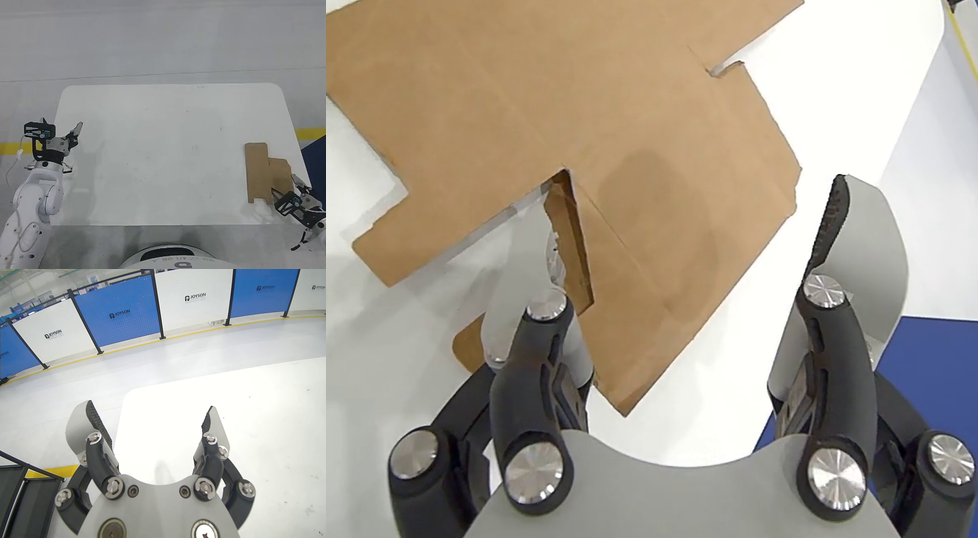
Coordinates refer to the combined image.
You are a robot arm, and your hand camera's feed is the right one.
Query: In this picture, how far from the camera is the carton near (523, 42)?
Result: The camera is 15.0 cm from the carton near (523, 42).
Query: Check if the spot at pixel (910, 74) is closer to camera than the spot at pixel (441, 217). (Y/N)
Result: N.
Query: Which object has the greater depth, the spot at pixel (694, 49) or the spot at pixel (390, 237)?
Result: The spot at pixel (694, 49) is the more distant one.
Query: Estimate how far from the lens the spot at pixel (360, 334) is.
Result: About 13.1 cm from the camera.
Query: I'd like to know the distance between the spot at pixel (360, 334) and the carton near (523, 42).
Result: That's roughly 11.0 cm.
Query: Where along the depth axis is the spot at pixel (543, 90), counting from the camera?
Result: Close to 15.5 cm.
